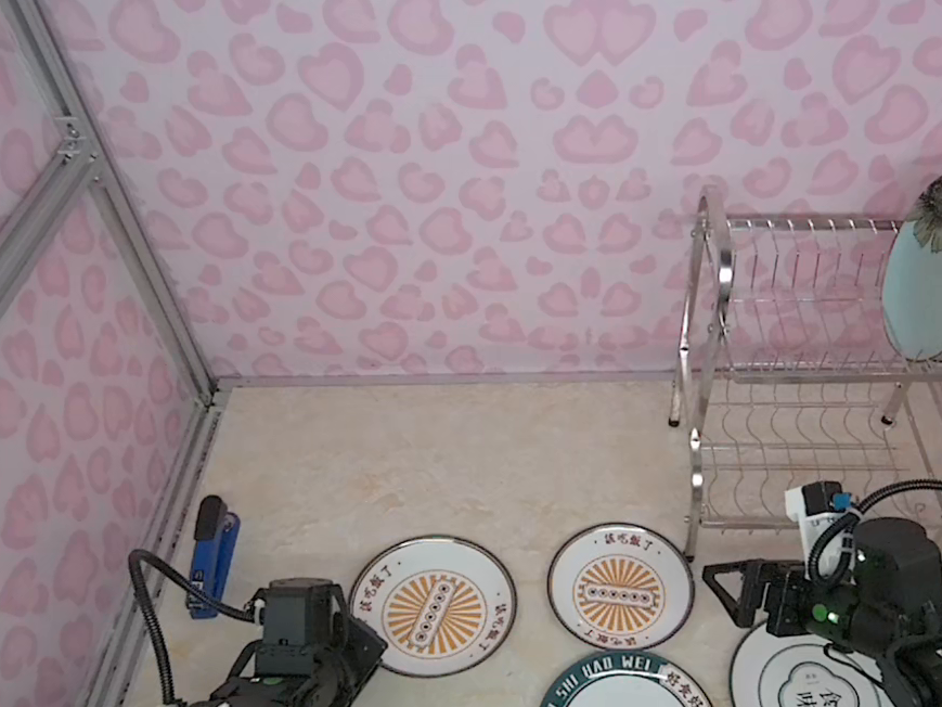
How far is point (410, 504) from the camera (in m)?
1.09
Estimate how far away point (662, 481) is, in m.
1.10
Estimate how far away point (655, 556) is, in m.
1.02
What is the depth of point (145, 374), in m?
1.13
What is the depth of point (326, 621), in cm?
74.1
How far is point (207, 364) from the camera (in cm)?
124.4
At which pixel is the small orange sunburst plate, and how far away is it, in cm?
(624, 586), 99.8 cm
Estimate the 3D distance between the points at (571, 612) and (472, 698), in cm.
15.6
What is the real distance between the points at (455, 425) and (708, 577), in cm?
50.6
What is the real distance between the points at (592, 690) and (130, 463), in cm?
68.4
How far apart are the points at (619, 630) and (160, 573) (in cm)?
50.2
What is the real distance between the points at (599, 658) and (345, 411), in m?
0.55
